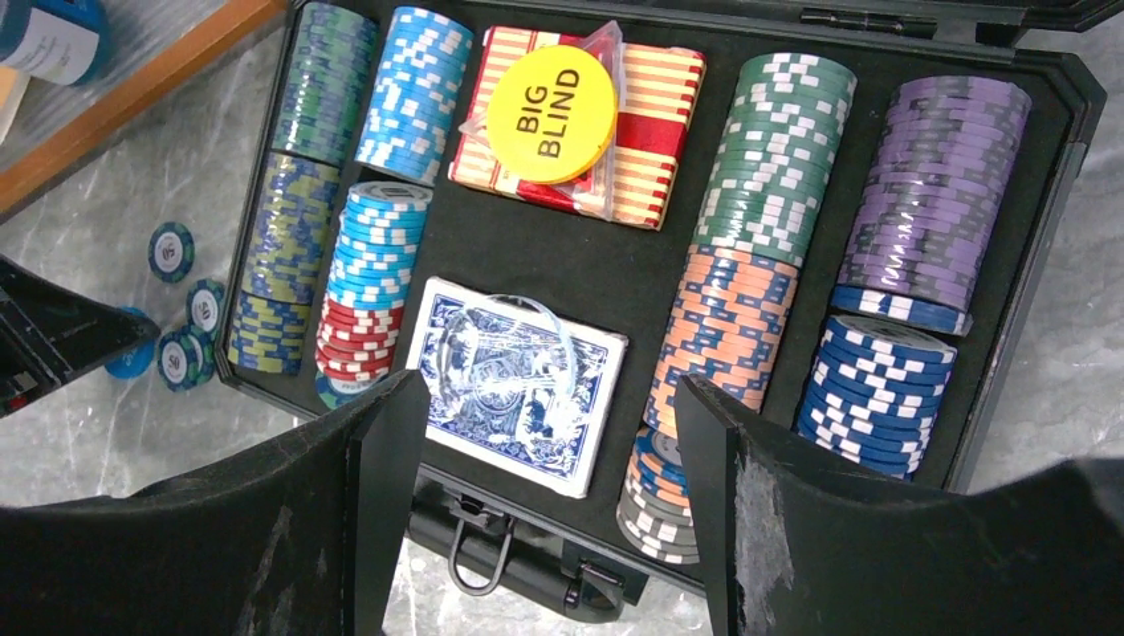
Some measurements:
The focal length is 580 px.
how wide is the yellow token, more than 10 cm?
No.
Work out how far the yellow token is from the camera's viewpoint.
20.6 cm.
